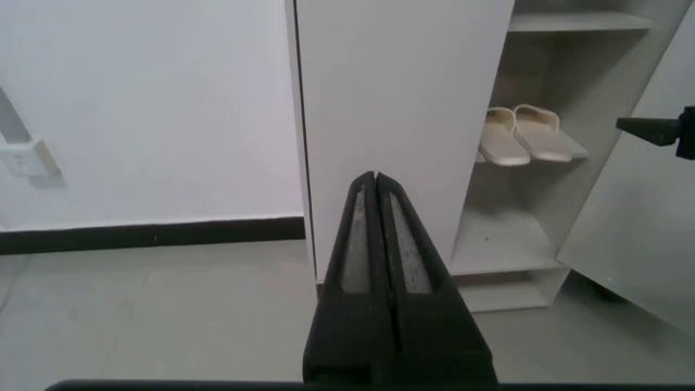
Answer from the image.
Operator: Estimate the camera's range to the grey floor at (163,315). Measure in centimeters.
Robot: 71.5 cm.
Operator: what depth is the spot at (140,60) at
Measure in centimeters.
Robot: Approximately 62.5 cm.
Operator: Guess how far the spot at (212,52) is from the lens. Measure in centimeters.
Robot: Approximately 62.7 cm.
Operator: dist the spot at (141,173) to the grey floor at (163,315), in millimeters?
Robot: About 297 mm, straight-line.
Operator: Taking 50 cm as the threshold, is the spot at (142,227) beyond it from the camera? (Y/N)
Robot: Y
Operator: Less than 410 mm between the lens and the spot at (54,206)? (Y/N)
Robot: N
